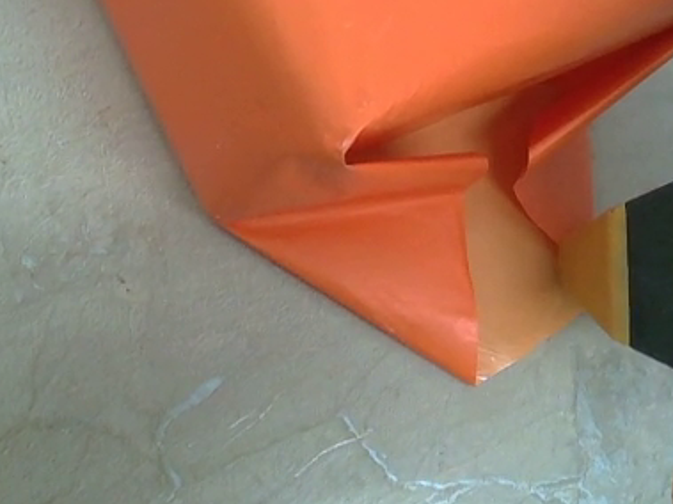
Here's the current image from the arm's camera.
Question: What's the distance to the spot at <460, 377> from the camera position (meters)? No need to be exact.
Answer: Around 0.19 meters.

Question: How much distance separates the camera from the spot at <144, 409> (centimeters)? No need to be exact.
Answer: I'd say 16 centimeters.

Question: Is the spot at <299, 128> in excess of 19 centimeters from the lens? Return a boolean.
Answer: false

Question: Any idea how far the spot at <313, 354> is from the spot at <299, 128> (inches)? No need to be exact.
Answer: Somewhere around 3 inches.

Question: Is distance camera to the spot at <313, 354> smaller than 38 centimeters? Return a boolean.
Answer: true

